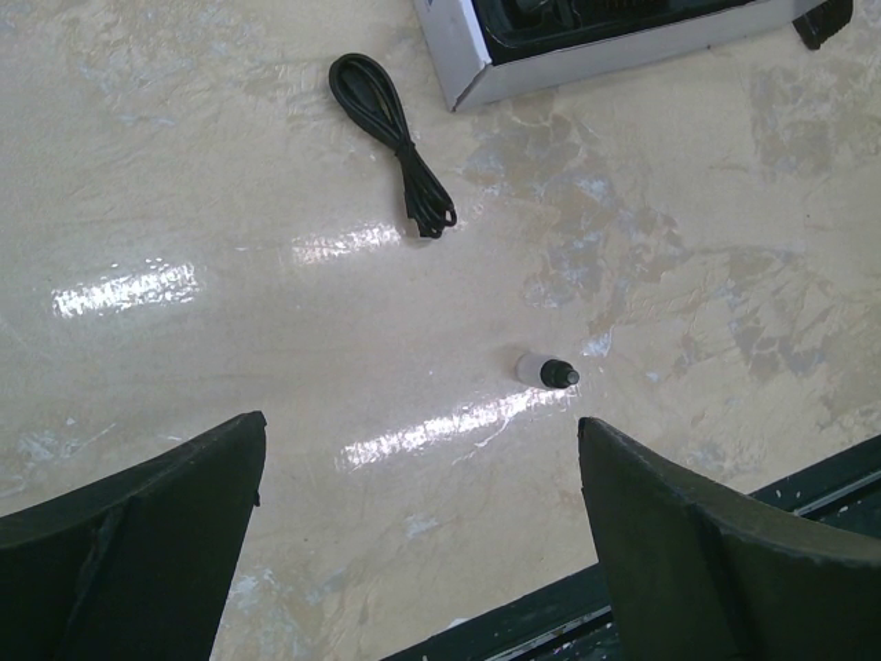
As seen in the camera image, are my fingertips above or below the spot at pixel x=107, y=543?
Above.
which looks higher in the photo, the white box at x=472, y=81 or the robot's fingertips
The white box at x=472, y=81.
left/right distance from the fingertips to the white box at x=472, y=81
Right: 2.2 centimetres.
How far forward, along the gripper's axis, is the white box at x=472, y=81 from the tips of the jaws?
20.4 centimetres.
